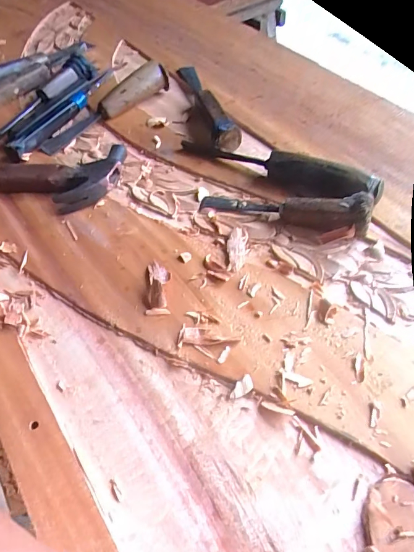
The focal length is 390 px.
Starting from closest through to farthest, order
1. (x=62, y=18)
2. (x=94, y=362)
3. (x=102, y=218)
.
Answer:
(x=94, y=362) < (x=102, y=218) < (x=62, y=18)

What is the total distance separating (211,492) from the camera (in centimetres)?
28.4

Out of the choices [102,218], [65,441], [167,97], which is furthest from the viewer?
[167,97]

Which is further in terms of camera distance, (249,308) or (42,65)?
(42,65)

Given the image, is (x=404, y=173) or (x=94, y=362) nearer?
(x=94, y=362)

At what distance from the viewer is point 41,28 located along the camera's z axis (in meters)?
0.71

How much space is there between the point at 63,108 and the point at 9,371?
38.1 centimetres

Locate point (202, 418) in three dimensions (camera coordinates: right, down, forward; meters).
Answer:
(-0.004, 0.116, 0.315)

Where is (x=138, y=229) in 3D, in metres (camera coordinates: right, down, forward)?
(-0.076, -0.052, 0.430)

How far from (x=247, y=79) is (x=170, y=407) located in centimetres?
49.2

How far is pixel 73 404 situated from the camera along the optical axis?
1.073ft

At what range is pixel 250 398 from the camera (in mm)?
319

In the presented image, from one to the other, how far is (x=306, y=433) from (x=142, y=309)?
179 millimetres

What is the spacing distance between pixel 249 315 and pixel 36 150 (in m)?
0.37

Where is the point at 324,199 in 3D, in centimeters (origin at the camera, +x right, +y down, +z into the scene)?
(12.1, -7.9, 39.9)

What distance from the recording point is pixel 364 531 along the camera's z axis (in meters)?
0.26

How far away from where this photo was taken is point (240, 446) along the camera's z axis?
0.985 feet

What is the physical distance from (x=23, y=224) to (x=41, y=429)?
237mm

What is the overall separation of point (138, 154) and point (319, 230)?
25.7 centimetres

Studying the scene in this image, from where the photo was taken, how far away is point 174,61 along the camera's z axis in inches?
25.69

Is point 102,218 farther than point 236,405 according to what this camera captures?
Yes

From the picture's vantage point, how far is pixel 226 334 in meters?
0.35

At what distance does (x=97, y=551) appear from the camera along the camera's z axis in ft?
0.87
